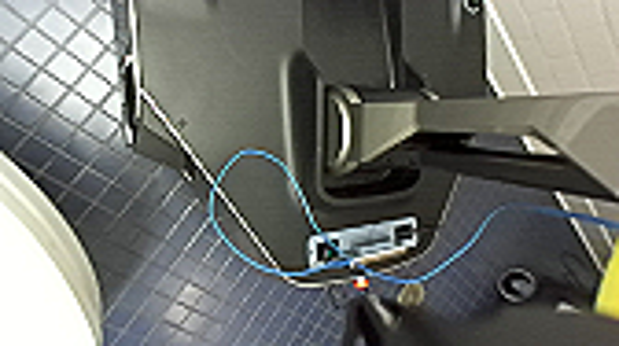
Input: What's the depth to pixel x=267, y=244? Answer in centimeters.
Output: Looks like 48.3 centimeters.
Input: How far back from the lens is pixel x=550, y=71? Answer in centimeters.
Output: Roughly 104.7 centimeters.
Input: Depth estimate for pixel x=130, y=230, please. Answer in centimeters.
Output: 67.3 centimeters, roughly.
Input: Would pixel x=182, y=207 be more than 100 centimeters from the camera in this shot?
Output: No.
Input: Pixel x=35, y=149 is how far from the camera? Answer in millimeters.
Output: Maybe 575 millimeters.
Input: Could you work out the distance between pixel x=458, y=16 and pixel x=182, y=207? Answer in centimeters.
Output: They're about 67.9 centimeters apart.
